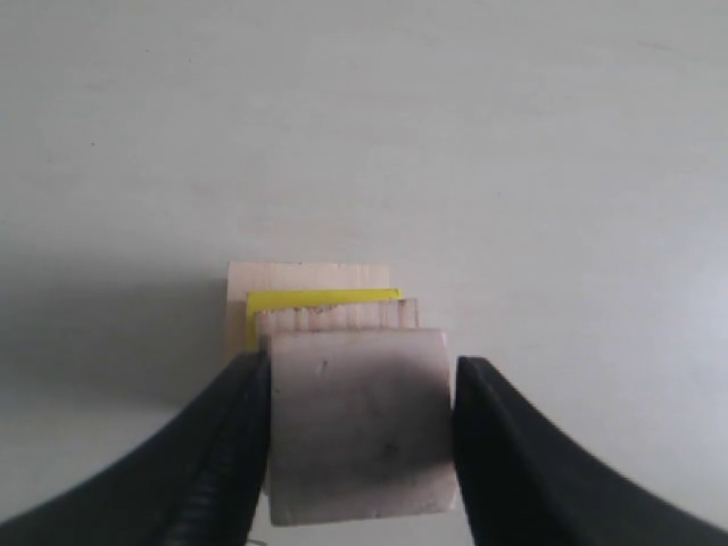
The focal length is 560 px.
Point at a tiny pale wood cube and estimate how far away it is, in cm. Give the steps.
Location: (347, 378)
Edge pixels: (272, 430), (449, 421)
Span in the image = √((449 - 272)² + (430 - 421)²) = 177 px
Real span ≈ 3.5 cm
Depth = focal length · real span / span in the image = 560 · 3.5 / 177 = 11.1 cm
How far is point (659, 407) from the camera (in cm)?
38.9
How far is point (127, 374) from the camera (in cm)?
32.7
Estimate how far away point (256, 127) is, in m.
0.367
